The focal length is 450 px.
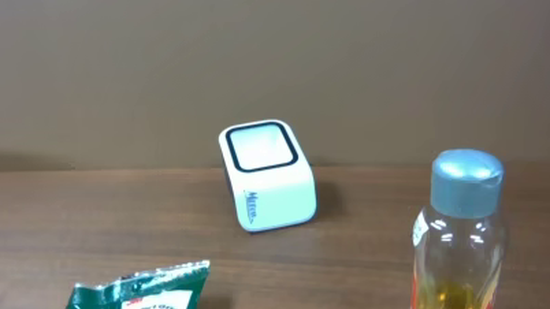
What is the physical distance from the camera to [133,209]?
557 millimetres

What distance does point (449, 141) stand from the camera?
0.60 metres

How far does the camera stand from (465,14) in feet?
1.77

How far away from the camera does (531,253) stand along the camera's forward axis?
41.5cm

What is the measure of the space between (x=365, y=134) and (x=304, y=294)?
291mm

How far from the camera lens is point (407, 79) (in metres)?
0.58

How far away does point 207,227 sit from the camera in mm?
501

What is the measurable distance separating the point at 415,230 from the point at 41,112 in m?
0.64

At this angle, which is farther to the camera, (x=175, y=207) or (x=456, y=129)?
(x=456, y=129)

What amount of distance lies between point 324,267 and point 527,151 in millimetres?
338

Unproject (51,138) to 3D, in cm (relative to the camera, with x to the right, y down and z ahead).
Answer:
(-37.0, -2.7, 70.1)

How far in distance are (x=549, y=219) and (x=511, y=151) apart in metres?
0.15

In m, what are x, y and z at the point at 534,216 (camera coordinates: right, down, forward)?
(0.261, 0.064, 0.473)

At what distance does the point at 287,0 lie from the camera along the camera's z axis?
56.3cm

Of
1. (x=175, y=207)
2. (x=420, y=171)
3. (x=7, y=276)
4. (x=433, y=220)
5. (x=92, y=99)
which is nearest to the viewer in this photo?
(x=433, y=220)

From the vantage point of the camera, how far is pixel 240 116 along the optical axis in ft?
2.08

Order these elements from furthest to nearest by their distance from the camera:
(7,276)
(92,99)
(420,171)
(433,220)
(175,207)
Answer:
1. (92,99)
2. (420,171)
3. (175,207)
4. (7,276)
5. (433,220)

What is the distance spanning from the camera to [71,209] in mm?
572

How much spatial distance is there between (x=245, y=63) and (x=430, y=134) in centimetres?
25.9

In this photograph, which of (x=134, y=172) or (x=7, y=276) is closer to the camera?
(x=7, y=276)

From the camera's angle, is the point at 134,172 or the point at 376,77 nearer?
the point at 376,77

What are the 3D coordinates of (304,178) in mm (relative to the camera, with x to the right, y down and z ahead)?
(30, 26, 482)

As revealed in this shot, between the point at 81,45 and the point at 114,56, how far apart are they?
0.05m
